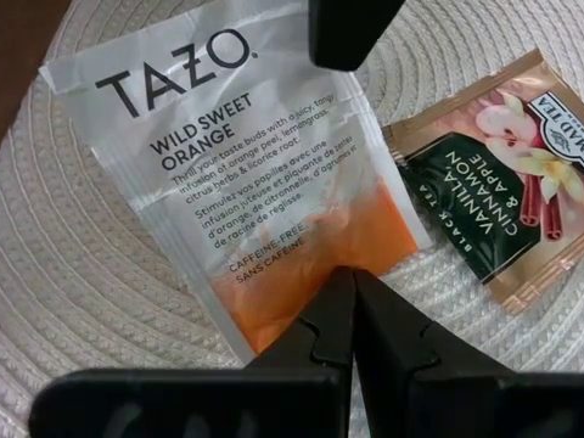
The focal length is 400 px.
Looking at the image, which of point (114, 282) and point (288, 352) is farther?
point (114, 282)

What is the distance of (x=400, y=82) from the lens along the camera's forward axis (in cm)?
11.6

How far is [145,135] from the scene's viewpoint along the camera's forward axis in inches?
3.16

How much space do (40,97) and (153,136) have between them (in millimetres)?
53

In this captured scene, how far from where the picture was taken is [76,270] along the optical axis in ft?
0.329

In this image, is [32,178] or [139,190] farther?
[32,178]

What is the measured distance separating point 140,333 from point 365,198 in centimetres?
6.3

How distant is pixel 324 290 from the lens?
0.291 ft

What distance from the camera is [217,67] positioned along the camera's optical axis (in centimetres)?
8.3

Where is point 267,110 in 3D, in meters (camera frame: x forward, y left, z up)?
(0.087, 0.005, 0.024)

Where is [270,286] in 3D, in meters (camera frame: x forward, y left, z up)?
(0.089, 0.005, -0.015)

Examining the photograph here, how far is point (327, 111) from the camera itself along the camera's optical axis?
0.302ft

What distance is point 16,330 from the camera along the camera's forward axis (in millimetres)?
95

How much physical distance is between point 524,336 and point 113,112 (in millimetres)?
109

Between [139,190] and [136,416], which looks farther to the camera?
[139,190]

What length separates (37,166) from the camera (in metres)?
0.108

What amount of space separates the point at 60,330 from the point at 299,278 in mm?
58
